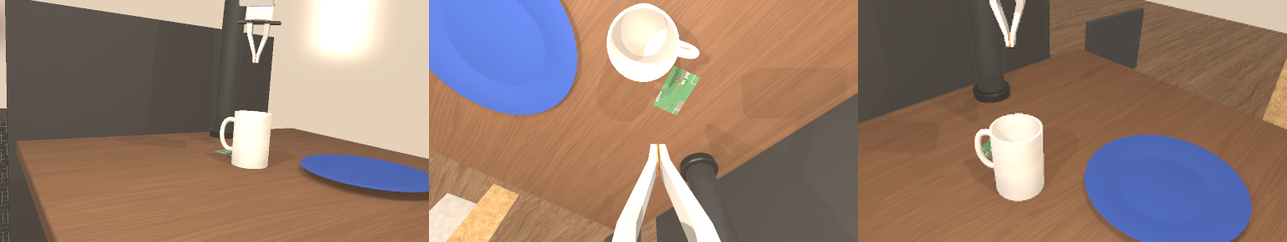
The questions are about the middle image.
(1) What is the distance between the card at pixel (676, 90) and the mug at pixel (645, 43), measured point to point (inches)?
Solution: 4.0 in.
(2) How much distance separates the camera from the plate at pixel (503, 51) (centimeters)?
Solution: 31.2 cm.
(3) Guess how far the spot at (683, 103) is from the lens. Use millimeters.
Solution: 364 mm.
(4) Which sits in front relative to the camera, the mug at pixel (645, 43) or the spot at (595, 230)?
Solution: The mug at pixel (645, 43).
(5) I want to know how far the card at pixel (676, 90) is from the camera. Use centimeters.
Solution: 35.0 cm.
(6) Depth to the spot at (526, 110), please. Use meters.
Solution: 0.359 m.
